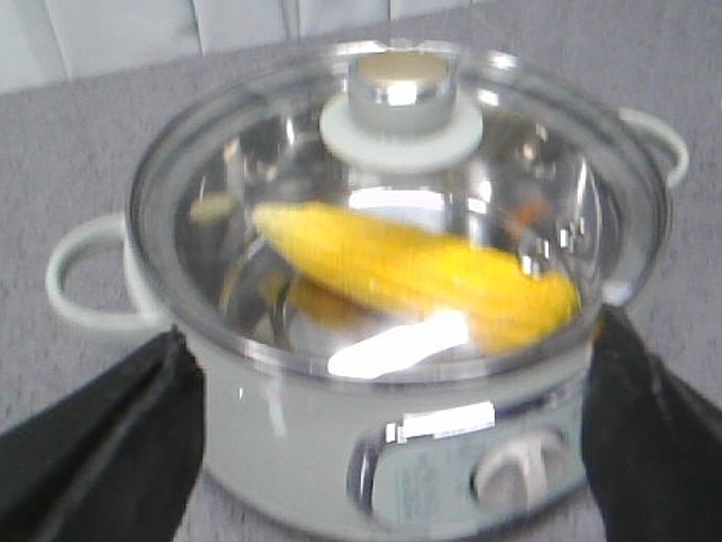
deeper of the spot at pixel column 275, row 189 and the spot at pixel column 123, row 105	The spot at pixel column 123, row 105.
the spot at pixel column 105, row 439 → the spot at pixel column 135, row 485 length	0.009 metres.
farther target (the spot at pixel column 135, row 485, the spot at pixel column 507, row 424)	The spot at pixel column 507, row 424.
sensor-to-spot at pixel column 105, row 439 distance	0.087 metres.
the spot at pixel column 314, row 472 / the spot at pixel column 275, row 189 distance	0.173 metres.
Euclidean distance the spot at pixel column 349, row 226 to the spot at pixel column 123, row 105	0.339 metres.
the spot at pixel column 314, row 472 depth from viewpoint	0.298 metres.
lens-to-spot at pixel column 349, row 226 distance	0.385 metres.
